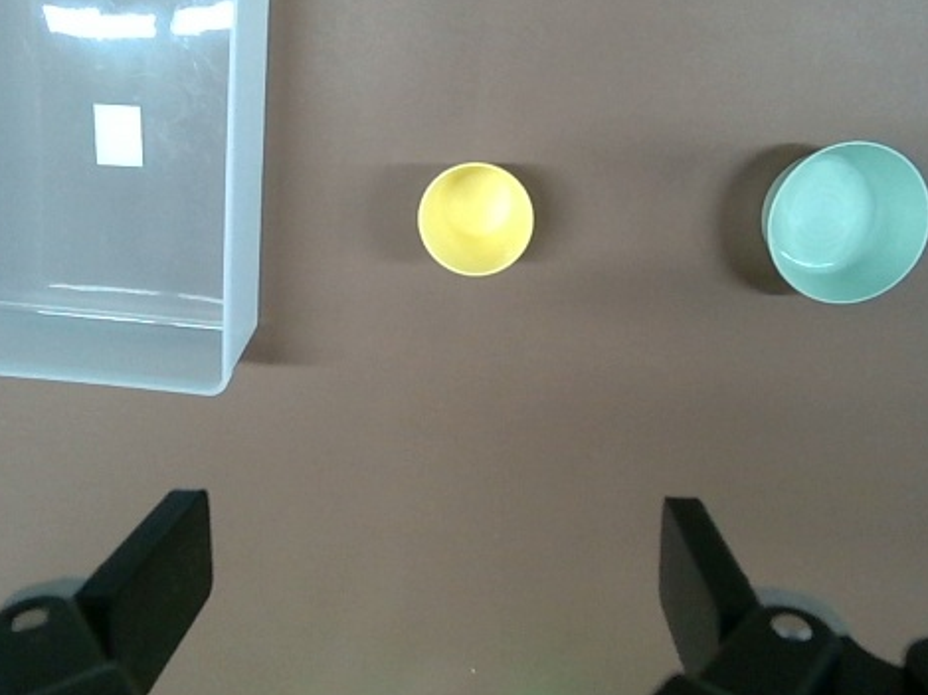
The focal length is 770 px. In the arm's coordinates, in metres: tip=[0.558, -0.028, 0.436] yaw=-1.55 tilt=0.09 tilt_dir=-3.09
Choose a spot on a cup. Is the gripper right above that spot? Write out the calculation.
Cup: at (475, 218)
Where the gripper would land: (470, 228)
Error right in the image ~ 0.004 m
Error up in the image ~ 0.007 m
Image right, in the arm's axes = (cos(yaw), sin(yaw)) = (cos(-1.55), sin(-1.55)) = (0.021, -1.000)
Image up, in the arm's axes = (-sin(yaw), cos(yaw)) = (1.000, 0.021)
Move = error right * image right + error up * image up = 0.004 * (0.021, -1.000) + 0.007 * (1.000, 0.021) = (0.007, -0.004) m
New position = tip + move = (0.558, -0.028) + (0.007, -0.004) = (0.565, -0.032) m
Distance to move = sqrt(0.007**2 + (-0.004)**2) = 0.008 m
Lined up (within 0.02 m)? 0.008 < 0.02, so yes
